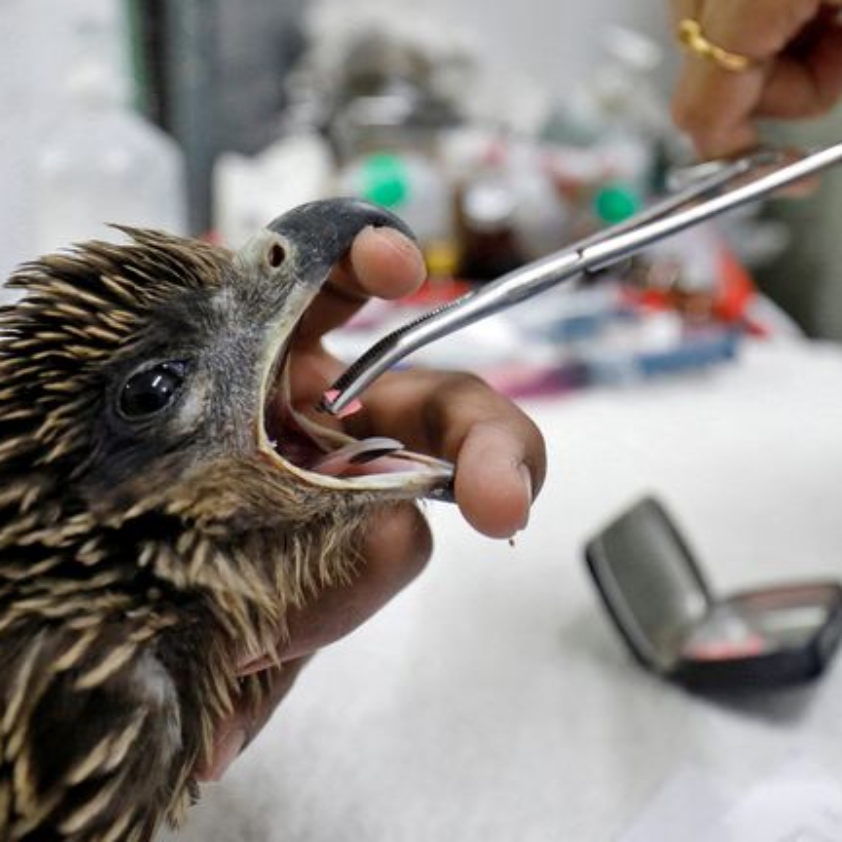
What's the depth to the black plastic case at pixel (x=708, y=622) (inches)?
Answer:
18.5 inches
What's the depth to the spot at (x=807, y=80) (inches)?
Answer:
19.6 inches
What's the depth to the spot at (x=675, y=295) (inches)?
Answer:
27.0 inches
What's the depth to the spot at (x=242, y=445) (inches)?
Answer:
13.4 inches
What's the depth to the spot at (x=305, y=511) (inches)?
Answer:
13.6 inches
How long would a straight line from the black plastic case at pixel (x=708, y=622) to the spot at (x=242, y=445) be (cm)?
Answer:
17.8 centimeters
